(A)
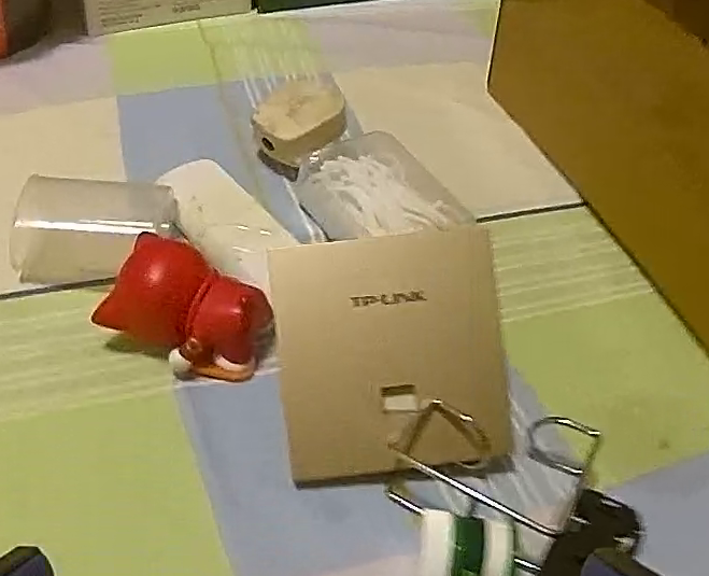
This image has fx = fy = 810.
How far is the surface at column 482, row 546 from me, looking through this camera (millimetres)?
249 millimeters
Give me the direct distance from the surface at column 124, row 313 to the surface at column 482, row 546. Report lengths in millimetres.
174 millimeters
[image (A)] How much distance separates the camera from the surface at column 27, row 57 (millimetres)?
530 millimeters
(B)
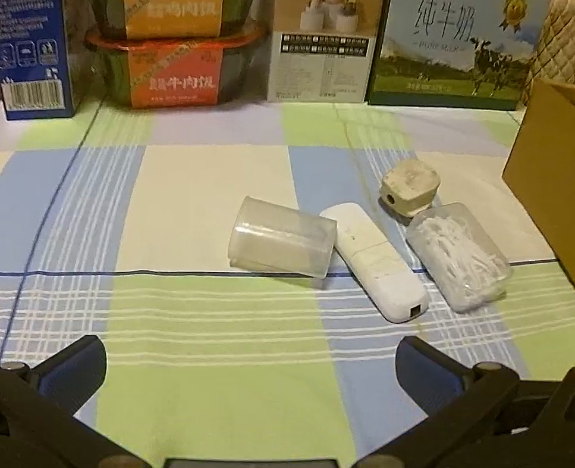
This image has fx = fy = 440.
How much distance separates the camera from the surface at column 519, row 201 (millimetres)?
435 millimeters
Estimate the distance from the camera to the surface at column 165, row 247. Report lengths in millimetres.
329 millimeters
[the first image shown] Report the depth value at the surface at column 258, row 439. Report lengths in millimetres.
310 millimeters
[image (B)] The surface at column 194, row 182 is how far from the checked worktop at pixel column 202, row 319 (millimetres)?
151 millimeters
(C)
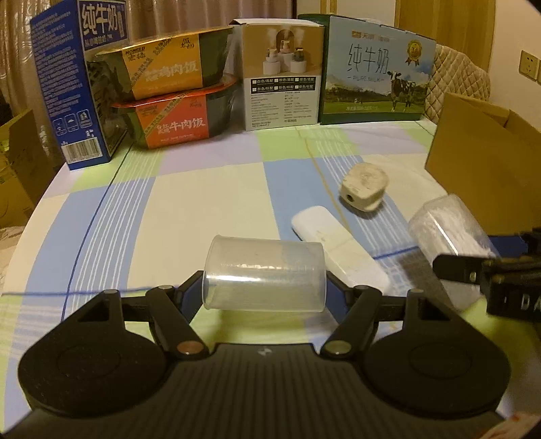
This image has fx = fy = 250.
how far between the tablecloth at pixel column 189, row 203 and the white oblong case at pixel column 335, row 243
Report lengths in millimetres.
162 millimeters
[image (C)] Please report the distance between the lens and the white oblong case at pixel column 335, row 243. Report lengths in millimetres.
212 millimeters
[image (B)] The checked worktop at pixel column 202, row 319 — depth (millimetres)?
286 millimeters
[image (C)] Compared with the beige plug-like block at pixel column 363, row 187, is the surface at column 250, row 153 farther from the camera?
yes
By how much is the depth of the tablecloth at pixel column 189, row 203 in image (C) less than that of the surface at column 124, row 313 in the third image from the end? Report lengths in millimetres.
51 millimeters
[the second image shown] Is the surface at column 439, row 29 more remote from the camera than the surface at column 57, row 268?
yes
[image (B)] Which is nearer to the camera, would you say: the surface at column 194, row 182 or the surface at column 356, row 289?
the surface at column 356, row 289
